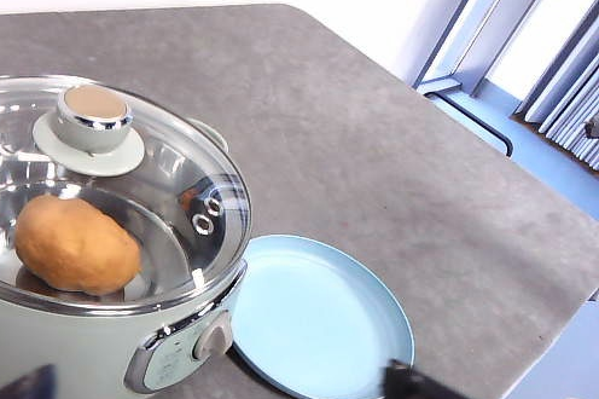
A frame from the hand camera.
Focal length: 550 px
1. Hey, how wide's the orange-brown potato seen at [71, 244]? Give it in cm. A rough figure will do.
about 9 centimetres
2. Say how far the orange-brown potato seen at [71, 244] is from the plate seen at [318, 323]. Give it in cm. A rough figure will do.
about 26 centimetres
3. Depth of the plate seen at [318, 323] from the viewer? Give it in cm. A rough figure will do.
about 53 centimetres
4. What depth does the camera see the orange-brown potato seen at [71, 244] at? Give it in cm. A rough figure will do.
about 38 centimetres
